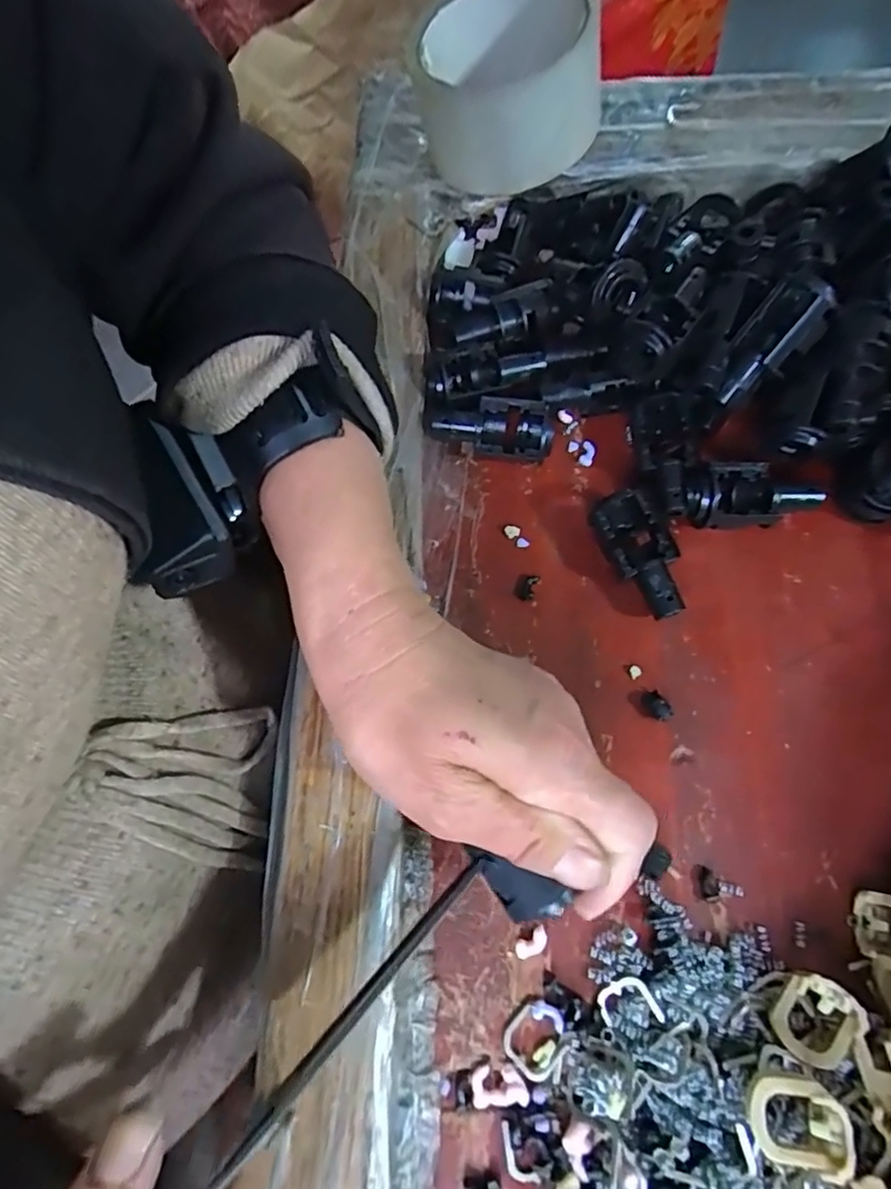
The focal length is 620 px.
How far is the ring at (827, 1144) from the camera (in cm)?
17.8
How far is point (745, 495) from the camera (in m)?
0.258
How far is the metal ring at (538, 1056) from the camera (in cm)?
20.7
